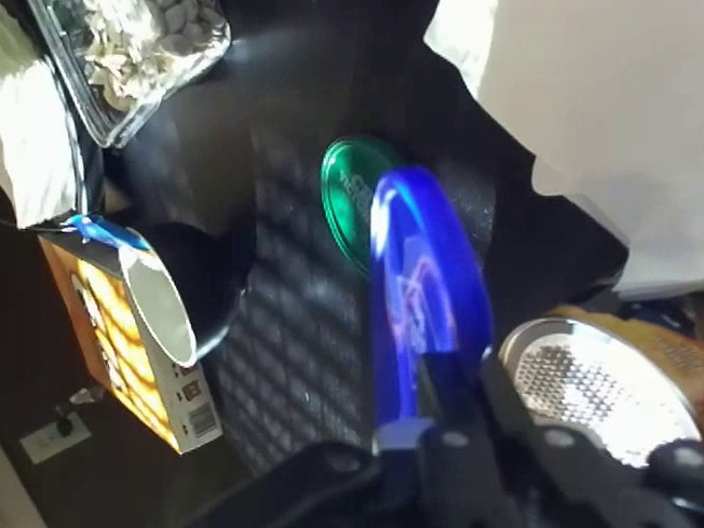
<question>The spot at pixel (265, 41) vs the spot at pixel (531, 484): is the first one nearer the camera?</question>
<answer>No</answer>
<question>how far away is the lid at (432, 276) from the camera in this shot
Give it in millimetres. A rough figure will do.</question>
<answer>173 mm</answer>
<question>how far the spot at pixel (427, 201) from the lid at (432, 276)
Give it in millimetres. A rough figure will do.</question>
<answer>20 mm</answer>
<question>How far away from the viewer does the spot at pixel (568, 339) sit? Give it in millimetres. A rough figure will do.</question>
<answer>253 mm</answer>
